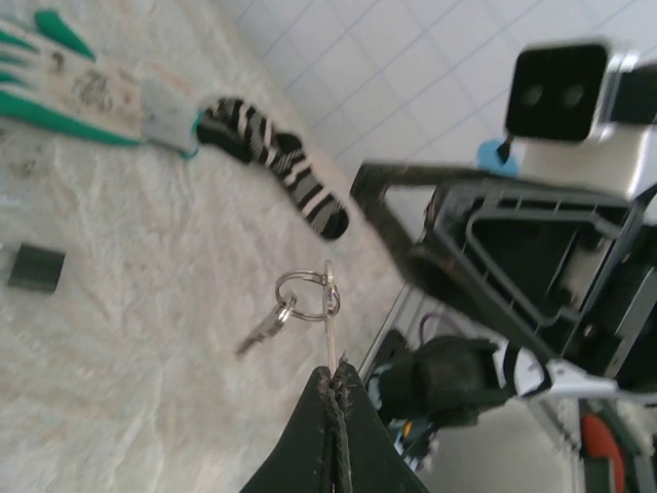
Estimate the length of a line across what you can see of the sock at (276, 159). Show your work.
Physical span ≈ 22.8 cm
Edges: (210, 107), (347, 216)
Span in pixels = √((347 - 210)² + (216 - 107)²) = 175 px
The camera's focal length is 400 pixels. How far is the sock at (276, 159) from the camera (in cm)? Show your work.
Distance from the camera = focal length × physical span / span in pixels = 400 × 22.8 / 175 = 52.1 cm
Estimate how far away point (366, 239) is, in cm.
61.5
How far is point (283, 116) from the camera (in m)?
0.595
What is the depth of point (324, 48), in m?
0.639
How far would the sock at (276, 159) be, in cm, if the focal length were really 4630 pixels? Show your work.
Distance from the camera = focal length × physical span / span in pixels = 4630 × 22.8 / 175 = 603.2 cm
